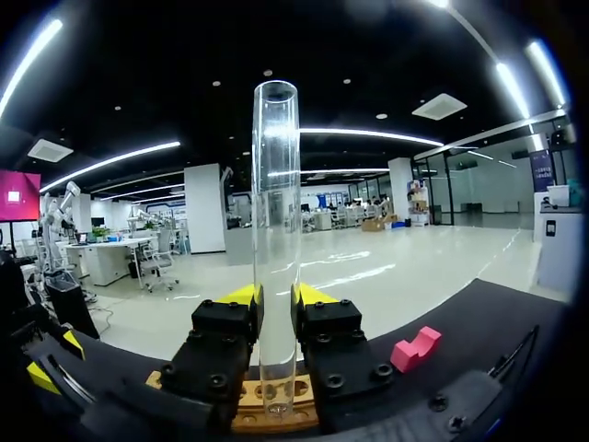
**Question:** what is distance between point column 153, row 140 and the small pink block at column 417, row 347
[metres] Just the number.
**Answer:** 4.561

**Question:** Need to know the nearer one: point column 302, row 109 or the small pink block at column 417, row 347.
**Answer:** small pink block at column 417, row 347

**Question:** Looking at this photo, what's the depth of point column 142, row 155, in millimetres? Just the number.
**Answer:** 3680

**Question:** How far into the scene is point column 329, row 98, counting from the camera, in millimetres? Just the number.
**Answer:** 3052

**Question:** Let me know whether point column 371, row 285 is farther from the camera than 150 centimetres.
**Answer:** Yes

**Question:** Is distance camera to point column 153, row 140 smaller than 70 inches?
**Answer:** No

